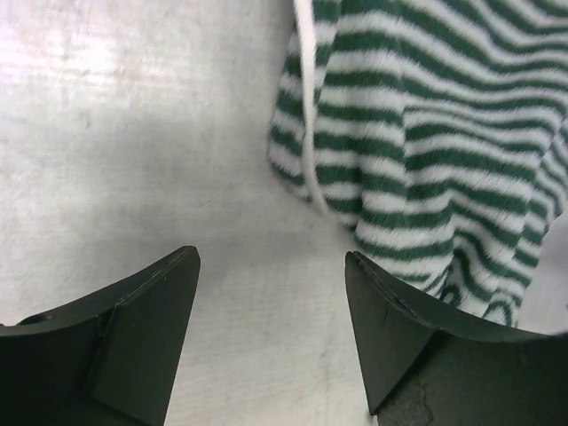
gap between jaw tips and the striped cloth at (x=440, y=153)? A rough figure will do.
around 10 centimetres

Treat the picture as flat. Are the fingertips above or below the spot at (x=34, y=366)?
above

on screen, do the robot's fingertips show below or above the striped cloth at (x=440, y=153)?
below

